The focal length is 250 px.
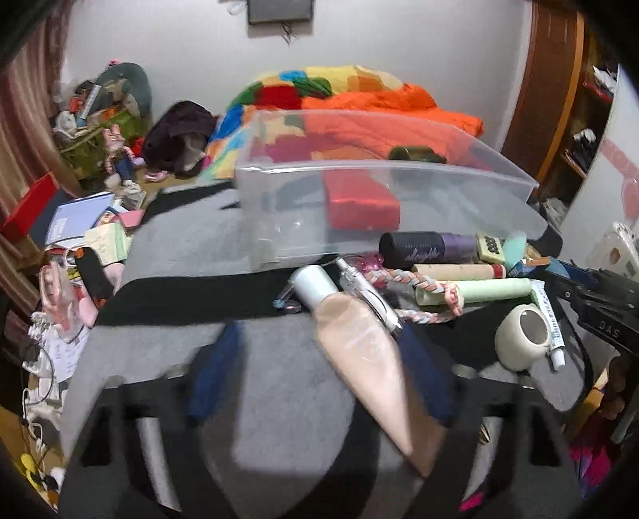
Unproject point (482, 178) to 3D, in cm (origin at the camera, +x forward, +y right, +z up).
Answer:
(14.6, 12.0, 5.9)

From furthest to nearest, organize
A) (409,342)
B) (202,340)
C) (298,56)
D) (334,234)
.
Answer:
1. (298,56)
2. (334,234)
3. (202,340)
4. (409,342)

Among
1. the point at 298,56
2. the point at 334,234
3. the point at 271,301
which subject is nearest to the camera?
the point at 271,301

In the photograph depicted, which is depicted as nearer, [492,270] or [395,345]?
[395,345]

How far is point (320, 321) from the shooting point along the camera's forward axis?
13.2 cm

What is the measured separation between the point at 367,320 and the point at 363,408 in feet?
0.151

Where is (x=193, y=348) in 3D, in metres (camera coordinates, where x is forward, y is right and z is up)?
(0.120, -0.072, -0.052)

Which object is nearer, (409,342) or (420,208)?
(409,342)

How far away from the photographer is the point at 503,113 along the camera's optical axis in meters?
1.540

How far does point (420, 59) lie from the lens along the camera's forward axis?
1.238 m

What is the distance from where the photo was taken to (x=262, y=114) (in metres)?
0.226

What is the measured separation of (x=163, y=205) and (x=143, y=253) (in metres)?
0.073

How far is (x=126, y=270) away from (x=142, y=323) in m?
0.077

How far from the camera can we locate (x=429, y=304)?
0.475ft

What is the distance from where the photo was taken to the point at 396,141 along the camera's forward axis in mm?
272

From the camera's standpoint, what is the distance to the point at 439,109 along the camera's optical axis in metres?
0.592

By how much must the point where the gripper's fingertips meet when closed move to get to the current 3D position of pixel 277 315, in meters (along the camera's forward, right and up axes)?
(0.012, -0.025, 0.001)

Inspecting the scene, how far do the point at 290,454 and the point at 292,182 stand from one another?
14.0cm

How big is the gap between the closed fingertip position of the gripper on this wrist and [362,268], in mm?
53

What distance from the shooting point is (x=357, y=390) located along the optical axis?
107 millimetres

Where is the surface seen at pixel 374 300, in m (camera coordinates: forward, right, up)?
(0.135, 0.031, -0.024)

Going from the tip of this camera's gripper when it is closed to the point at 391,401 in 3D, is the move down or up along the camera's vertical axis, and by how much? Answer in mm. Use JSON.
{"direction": "down", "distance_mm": 32}

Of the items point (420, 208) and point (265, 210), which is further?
point (420, 208)

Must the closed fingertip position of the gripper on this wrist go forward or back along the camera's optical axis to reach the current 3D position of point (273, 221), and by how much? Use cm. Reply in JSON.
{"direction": "forward", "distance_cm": 1.9}

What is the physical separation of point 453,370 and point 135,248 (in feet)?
0.849

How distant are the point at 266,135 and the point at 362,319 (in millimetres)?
224

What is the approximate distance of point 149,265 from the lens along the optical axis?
16.2 cm
